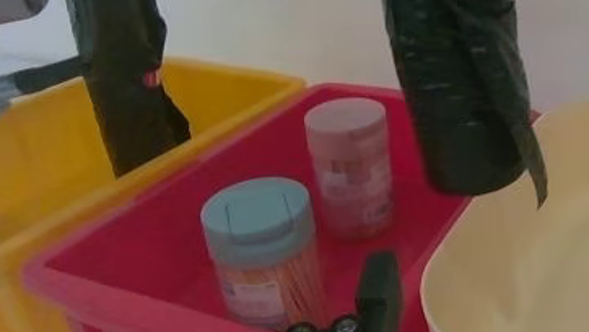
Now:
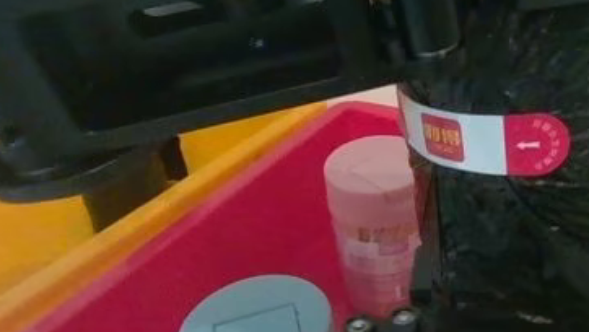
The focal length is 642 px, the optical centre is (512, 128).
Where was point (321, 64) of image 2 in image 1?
moved
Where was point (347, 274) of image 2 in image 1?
[324, 203]
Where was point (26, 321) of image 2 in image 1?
[89, 220]
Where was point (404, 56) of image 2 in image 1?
moved
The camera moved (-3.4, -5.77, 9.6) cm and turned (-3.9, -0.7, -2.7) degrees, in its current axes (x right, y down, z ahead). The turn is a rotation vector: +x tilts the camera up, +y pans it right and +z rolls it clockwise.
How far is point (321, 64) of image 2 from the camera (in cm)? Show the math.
In image 1: it moved, so can't triangulate
Depth ≈ 7.4 cm
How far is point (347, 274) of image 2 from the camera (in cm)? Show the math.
In image 1: (324, 203)
Lens distortion: small
Corrected for the turn = (324, 203) rotated by (3.9, 0.7, 2.7) degrees = (331, 150)
Disparity in y = 150 - 274 = -124 px
Pixels from centre = 150 - 128 = 22 px
Depth = (focal length × move down - pixels from centre × move ahead) / disparity = (642 × (-5.77) - 22 × 9.6) / (-124) = (-3704.34 - 211.2) / (-124) = -3915.54 / (-124) = 31.6 cm
